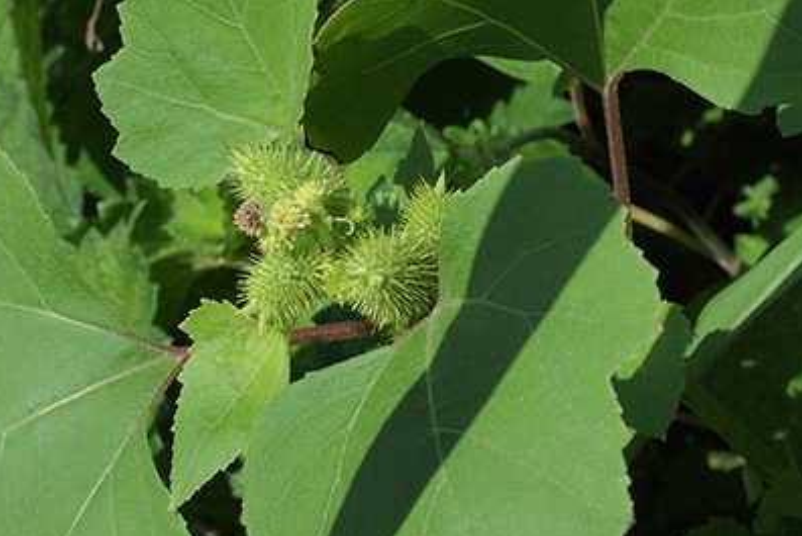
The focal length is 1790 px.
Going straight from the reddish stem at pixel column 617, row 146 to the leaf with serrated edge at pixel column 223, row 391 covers 9.4 cm.
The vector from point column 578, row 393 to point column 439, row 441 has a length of 2.6 cm.
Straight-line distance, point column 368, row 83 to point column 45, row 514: 10.5 cm.
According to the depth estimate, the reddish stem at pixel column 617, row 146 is 36.0 cm from the camera.
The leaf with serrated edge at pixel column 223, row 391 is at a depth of 33.7 cm.
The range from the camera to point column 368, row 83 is 35.6 cm.
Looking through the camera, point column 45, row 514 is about 34.6 cm away.
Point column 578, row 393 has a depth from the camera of 30.2 cm.
